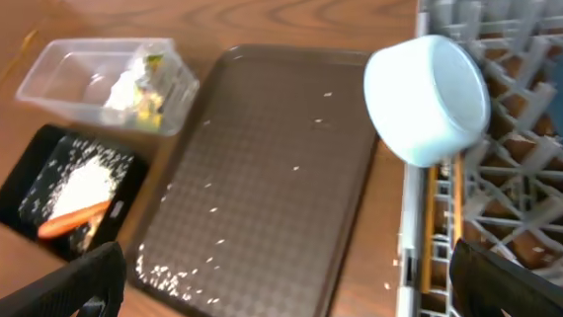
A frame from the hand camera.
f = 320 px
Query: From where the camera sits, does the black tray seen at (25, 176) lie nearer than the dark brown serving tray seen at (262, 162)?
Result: no
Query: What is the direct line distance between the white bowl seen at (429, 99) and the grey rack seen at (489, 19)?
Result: 0.258 metres
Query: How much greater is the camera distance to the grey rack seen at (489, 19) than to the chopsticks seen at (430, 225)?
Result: 0.065 metres
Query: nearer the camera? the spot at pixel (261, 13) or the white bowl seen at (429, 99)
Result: the white bowl seen at (429, 99)
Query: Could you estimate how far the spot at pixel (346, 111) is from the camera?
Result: 0.439 metres
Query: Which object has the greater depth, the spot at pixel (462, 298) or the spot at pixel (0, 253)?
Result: the spot at pixel (0, 253)
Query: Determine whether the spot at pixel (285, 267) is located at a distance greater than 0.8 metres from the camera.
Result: no
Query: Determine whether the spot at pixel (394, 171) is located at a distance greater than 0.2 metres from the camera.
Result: yes
